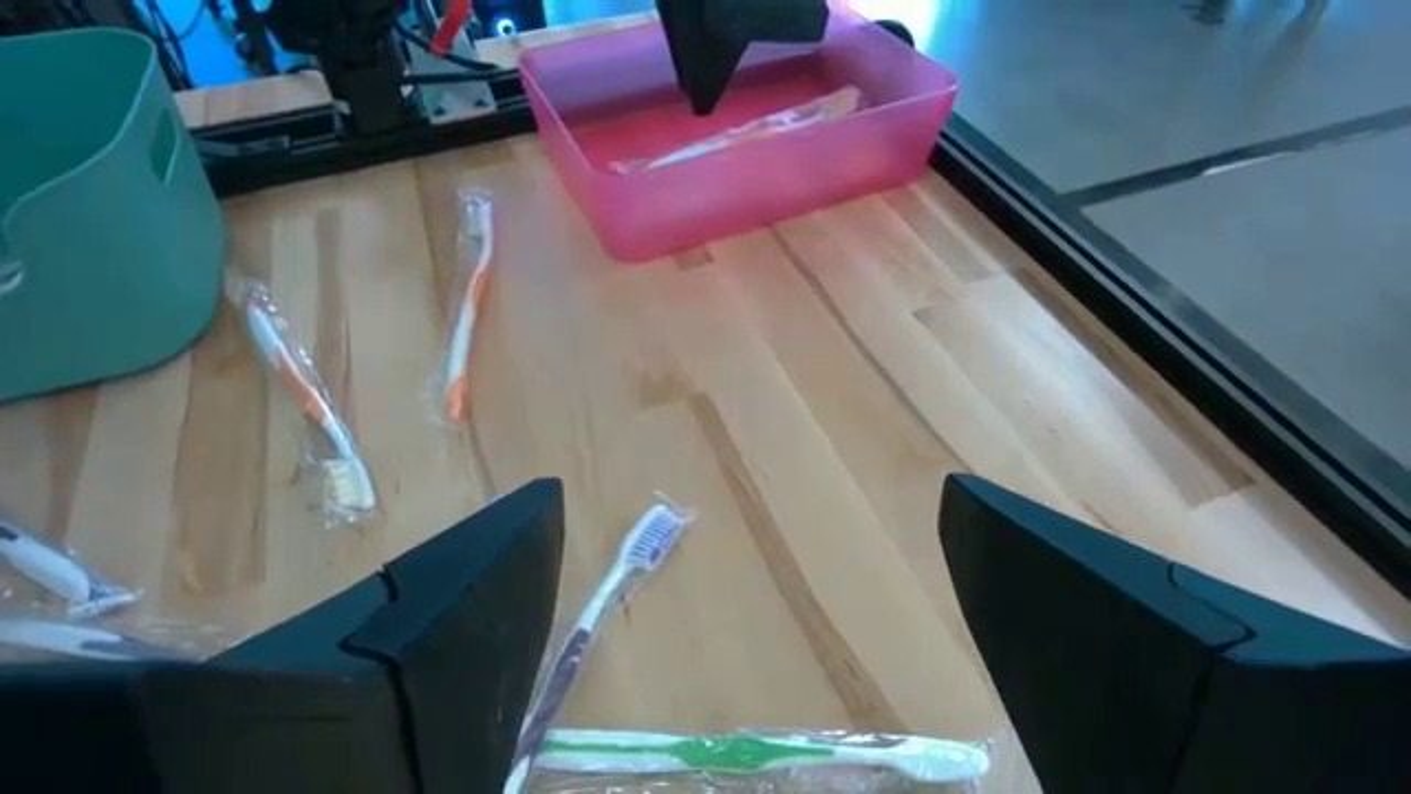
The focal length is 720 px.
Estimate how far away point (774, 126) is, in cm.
54.3
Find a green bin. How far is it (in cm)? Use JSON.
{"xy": [111, 210], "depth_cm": 33.4}
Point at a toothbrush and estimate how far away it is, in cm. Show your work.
Pixel: (922, 759)
Endpoints: (541, 751), (988, 761)
Span in the image = √((988 - 541)² + (761 - 751)²) = 447 px
True span ≈ 16.1 cm
Distance from the camera = focal length · true span / span in the image = 720 · 16.1 / 447 = 25.9 cm
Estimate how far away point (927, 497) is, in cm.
33.2
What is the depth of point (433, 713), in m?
0.065
